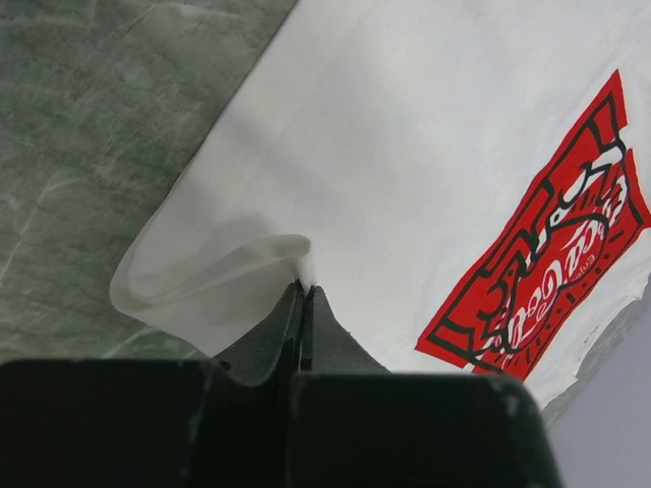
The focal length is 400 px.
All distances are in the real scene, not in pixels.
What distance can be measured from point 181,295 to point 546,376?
0.53m

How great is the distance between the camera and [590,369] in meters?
0.66

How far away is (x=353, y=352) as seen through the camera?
8.5 centimetres

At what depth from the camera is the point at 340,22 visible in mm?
164

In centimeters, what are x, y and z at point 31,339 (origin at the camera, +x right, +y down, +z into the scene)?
(-11.5, 3.6, 15.4)

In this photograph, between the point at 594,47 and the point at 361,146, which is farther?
the point at 594,47

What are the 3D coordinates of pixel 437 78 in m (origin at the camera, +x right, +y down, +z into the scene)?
(0.059, -0.087, 0.206)

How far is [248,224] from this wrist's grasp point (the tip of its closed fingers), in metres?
0.05

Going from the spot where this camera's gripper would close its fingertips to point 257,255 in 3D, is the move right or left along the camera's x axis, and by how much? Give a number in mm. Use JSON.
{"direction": "left", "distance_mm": 25}

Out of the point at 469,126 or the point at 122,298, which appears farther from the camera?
the point at 469,126

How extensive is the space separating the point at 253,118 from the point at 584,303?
488mm

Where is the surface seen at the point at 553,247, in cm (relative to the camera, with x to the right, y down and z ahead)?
(21.5, 0.1, 36.9)

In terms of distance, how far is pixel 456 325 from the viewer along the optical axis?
33.2cm

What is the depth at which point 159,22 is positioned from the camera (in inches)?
5.18

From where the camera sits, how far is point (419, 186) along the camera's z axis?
0.23 meters

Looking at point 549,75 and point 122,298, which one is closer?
point 122,298

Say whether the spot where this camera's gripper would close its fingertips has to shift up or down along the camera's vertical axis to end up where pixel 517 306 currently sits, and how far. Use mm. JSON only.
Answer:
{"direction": "down", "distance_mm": 39}

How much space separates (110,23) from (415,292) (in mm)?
228

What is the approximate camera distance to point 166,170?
0.15 meters

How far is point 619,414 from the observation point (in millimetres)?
664

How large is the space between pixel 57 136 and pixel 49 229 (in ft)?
0.11

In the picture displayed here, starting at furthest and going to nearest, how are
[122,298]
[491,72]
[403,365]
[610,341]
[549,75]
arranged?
1. [610,341]
2. [403,365]
3. [549,75]
4. [491,72]
5. [122,298]

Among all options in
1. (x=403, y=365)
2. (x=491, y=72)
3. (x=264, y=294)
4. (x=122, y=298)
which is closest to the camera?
(x=122, y=298)

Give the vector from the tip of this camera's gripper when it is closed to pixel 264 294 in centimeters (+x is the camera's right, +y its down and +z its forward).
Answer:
(-2.3, 0.6, 4.6)

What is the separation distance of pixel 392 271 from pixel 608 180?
26.2 cm

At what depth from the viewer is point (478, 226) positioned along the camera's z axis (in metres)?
0.28

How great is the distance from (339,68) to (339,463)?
172 mm
